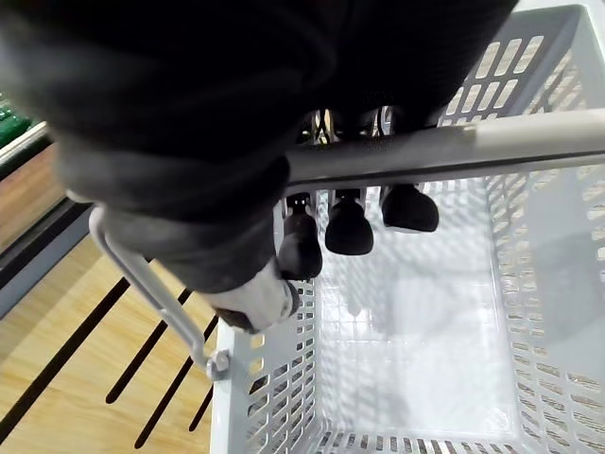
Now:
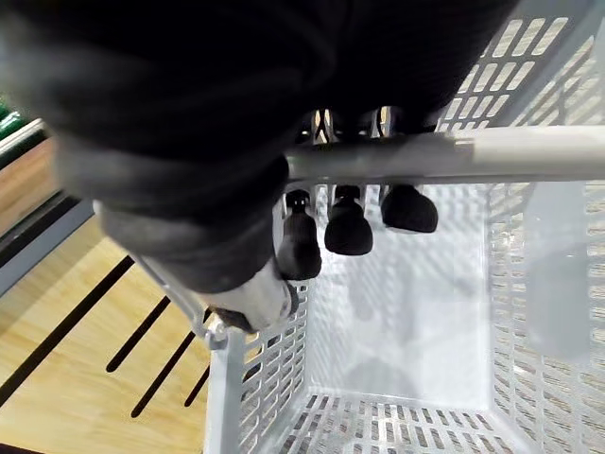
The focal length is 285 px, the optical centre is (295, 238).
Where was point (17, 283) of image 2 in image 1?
[5, 317]
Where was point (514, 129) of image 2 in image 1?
moved
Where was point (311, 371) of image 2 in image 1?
[331, 395]
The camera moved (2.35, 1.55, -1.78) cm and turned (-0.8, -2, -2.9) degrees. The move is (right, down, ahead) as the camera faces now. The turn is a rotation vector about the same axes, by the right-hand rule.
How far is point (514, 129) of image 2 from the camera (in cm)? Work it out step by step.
In image 1: it moved, so can't triangulate
Depth: about 7.2 cm
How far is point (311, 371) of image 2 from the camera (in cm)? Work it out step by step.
In image 1: (331, 395)
Lens distortion: small
Corrected for the turn = (331, 395) rotated by (0.8, 2, 2.9) degrees = (333, 392)
Parallax in x = 333 - 311 = 22 px
Pixels from centre = 333 - 295 = 38 px
Depth = (focal length * move right - pixels from centre * move ahead) / parallax = (285 * 2.35 - 38 * (-1.78)) / 22 = (669.75 - (-67.64)) / 22 = 737.39 / 22 = 33.5 cm
